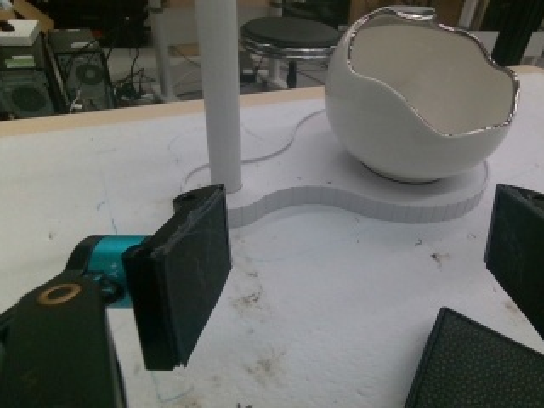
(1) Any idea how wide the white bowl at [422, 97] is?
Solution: approx. 12.3 cm
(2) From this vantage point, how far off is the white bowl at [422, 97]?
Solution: approx. 31.2 cm
